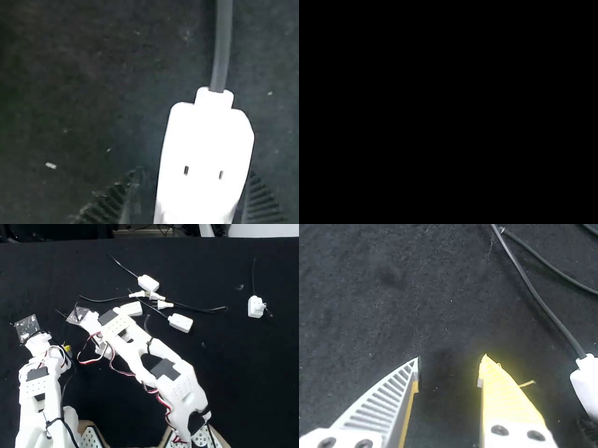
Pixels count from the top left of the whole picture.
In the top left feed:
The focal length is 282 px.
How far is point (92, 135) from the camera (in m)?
0.114
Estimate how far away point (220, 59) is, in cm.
9.8
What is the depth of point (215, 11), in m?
0.093
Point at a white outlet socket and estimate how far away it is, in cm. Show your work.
Position in the image: (203, 163)
Opposite edges: (158, 183), (238, 199)
Apparent size = sqrt((238 - 158)^2 + (199 - 183)^2) = 82 px
Physical size ≈ 3.0 cm
Depth = focal length * physical size / apparent size = 282 * 3.0 / 82 = 10.3 cm
